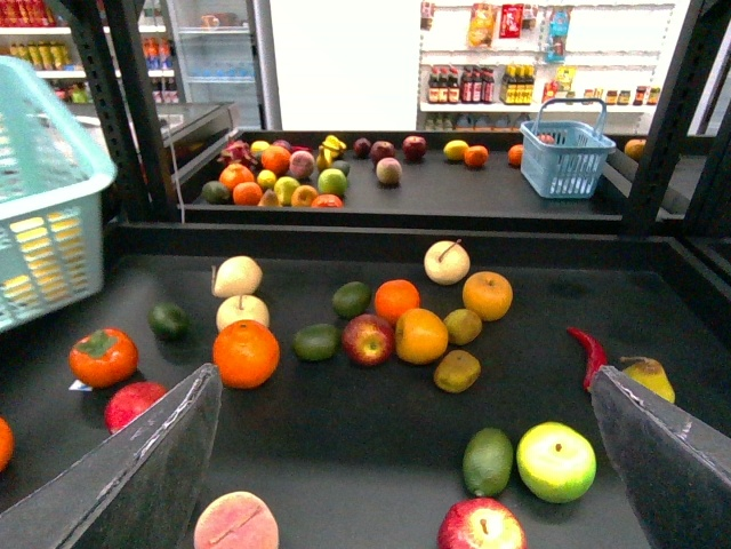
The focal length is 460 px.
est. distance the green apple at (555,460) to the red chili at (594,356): 26.7 centimetres
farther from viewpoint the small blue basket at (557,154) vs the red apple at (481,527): The small blue basket
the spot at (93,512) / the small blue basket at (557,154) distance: 149.4 centimetres
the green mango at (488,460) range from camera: 52.0 centimetres
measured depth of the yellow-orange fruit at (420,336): 69.3 centimetres
